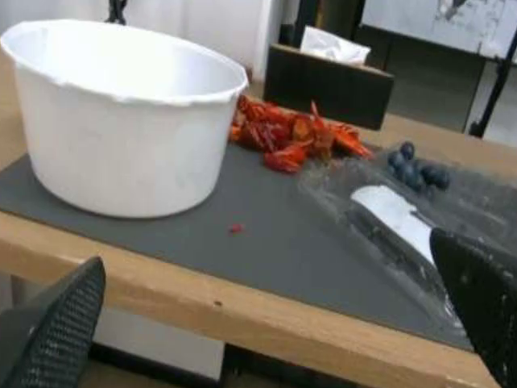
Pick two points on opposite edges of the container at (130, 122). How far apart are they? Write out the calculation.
Actual span ≈ 18.2 cm
Endpoints: (19, 98), (226, 144)
Apparent span = √((226 − 19)² + (144 − 98)²) = 212 px
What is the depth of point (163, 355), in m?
1.21
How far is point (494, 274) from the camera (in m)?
0.09
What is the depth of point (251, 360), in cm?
126.9
